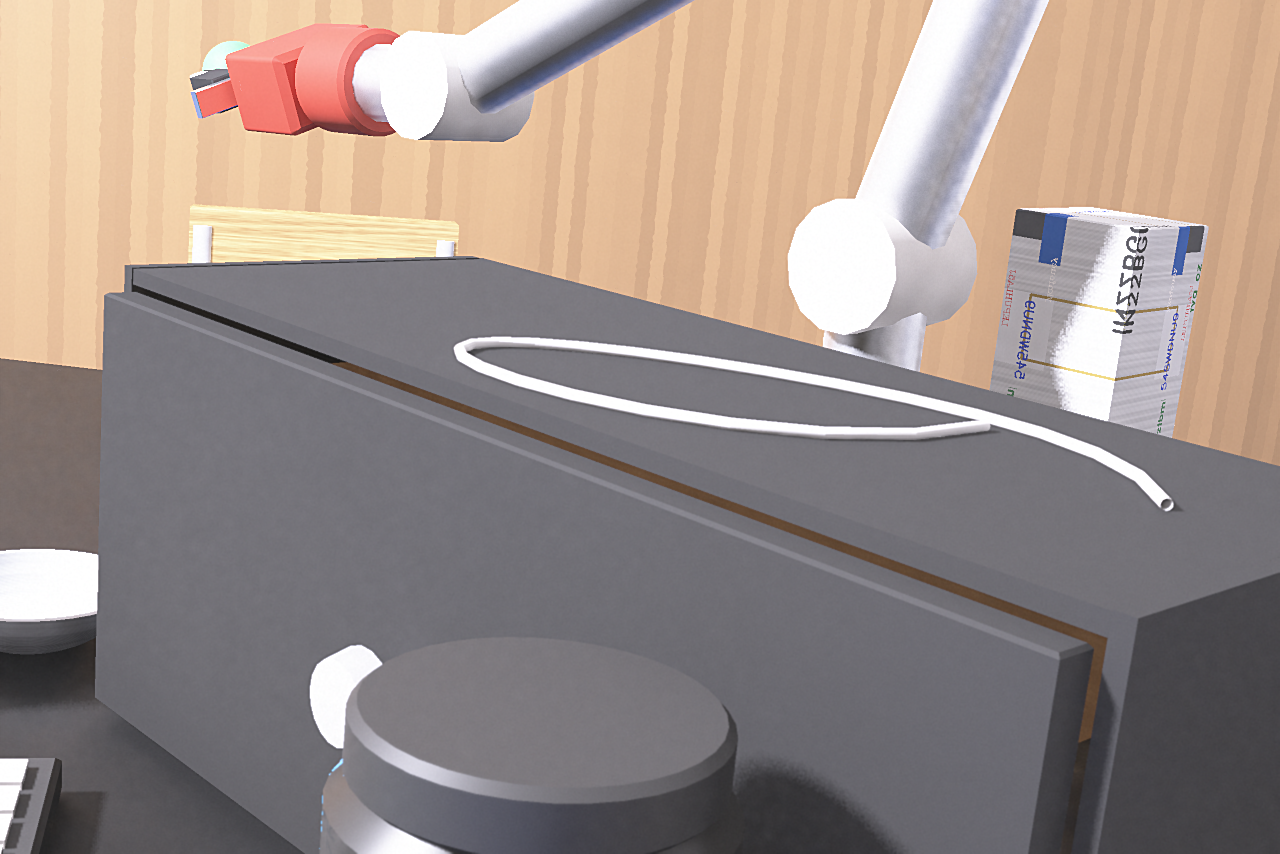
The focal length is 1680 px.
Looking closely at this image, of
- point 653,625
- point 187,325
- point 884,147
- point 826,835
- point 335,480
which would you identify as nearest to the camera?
point 826,835

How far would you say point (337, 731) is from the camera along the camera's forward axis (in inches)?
17.48

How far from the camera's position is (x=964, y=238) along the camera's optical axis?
78.6cm

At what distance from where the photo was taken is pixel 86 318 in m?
3.507

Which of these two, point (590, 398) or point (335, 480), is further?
point (335, 480)

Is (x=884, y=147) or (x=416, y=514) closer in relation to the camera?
(x=416, y=514)

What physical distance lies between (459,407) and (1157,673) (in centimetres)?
40.6

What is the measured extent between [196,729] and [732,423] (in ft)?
0.775

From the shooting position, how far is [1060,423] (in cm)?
48.2

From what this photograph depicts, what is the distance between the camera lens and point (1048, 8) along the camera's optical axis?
3.859 meters

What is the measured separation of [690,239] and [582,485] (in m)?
3.411

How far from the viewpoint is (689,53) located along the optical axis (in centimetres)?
368.1

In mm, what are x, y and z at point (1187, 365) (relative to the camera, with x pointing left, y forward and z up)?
(-1364, 4183, 153)

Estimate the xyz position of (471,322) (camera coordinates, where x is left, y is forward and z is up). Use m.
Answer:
(0.055, 0.548, 0.034)

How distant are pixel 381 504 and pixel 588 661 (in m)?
0.139

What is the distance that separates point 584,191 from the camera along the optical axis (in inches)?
145.65

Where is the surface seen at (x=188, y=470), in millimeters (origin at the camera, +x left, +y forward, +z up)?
(147, 547, -14)

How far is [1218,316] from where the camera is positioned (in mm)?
4170

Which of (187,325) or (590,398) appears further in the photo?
(187,325)

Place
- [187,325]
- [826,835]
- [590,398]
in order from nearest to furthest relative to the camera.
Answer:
[826,835] < [590,398] < [187,325]

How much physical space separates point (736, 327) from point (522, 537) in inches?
7.35

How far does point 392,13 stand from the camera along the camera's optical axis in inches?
138.04

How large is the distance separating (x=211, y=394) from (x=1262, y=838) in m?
0.332
